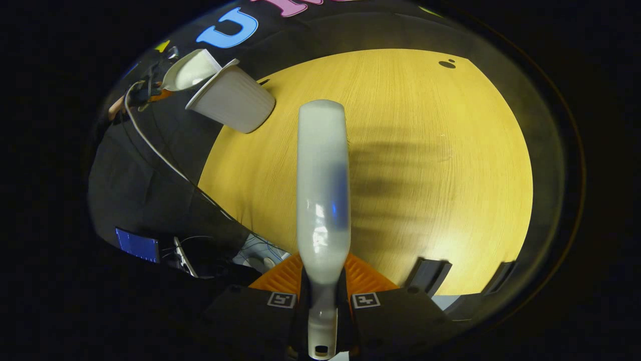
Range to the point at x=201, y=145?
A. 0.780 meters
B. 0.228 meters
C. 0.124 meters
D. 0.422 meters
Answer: A
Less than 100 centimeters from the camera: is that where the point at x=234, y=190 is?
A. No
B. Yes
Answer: B
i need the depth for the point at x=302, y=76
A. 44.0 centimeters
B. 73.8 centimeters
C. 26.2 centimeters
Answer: A
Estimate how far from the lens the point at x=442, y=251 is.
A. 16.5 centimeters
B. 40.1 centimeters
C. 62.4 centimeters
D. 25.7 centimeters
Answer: A
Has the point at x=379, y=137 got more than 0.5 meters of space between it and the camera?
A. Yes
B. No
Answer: B
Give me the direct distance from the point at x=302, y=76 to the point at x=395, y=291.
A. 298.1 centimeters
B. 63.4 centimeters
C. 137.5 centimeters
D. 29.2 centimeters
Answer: B
